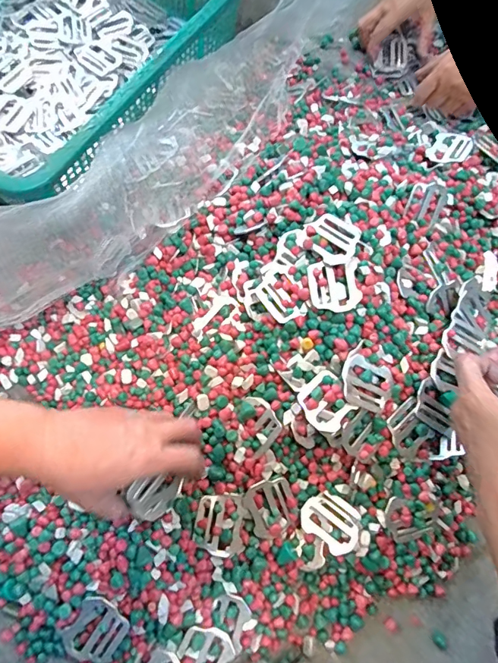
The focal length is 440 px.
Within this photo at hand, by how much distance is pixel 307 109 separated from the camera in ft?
1.912

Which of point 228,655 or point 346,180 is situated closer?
point 228,655

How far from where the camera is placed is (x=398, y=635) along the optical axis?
16.88 inches

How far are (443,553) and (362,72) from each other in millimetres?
682

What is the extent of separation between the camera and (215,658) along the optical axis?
1.337ft

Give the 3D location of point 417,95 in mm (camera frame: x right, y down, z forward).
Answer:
(241, -339, 629)

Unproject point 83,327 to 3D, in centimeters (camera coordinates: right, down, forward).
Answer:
(-19.1, -0.5, 50.5)

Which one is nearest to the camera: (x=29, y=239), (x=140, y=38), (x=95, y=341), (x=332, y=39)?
(x=29, y=239)

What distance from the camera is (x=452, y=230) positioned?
0.513 meters

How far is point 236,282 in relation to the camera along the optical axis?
0.478 m

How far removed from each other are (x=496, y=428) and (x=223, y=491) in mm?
245

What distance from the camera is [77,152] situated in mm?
463

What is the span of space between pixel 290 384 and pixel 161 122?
37.6 centimetres

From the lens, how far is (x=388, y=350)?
44.6 cm

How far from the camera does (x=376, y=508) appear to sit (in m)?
0.441

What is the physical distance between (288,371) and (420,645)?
29.6 cm

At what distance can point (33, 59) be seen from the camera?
0.615 metres

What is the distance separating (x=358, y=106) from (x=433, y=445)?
1.515ft

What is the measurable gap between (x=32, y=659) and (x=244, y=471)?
10.13 inches

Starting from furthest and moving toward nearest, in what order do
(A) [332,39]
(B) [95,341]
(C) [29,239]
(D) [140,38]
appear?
(A) [332,39], (D) [140,38], (B) [95,341], (C) [29,239]

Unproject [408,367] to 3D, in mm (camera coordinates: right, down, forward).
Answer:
(165, 37, 455)
